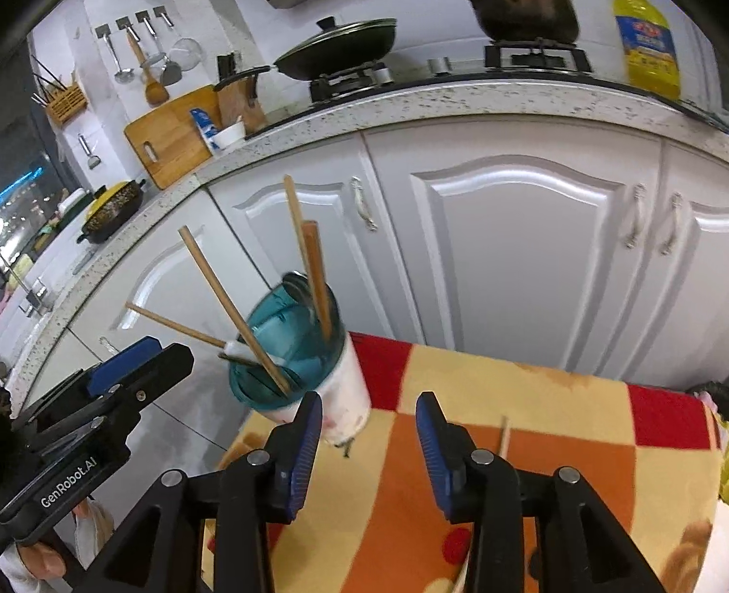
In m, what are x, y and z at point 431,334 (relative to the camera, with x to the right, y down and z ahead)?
(0.163, 0.092, 0.705)

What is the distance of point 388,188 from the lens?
18.33 inches

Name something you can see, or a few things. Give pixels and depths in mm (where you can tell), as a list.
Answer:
- cup (308,370)
- loose chopstick (503,437): 234 mm

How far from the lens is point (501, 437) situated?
0.237 metres

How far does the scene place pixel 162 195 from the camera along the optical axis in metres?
0.522

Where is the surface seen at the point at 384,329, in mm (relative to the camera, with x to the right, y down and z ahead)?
(52, 86, 774)

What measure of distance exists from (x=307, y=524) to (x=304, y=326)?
0.205 meters

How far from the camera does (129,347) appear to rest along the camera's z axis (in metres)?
0.143

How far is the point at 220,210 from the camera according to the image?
685 millimetres

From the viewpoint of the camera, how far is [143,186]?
78.4cm

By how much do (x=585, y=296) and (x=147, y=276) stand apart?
880 millimetres

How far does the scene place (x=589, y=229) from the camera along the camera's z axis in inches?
13.52

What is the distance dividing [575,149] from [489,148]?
12.2 centimetres

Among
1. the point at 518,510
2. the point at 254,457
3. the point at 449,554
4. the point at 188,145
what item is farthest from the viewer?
the point at 188,145

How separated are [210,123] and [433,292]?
0.917 metres

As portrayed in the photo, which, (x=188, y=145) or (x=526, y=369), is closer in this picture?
(x=526, y=369)

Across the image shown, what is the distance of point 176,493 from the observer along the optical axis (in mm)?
52

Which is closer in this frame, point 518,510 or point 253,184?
point 518,510
